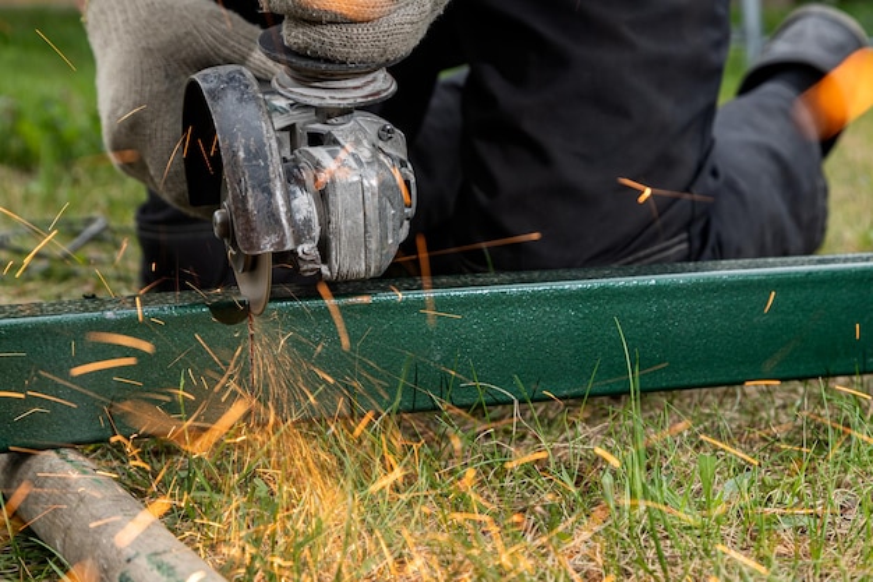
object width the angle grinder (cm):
14
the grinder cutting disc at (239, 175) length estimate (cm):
13
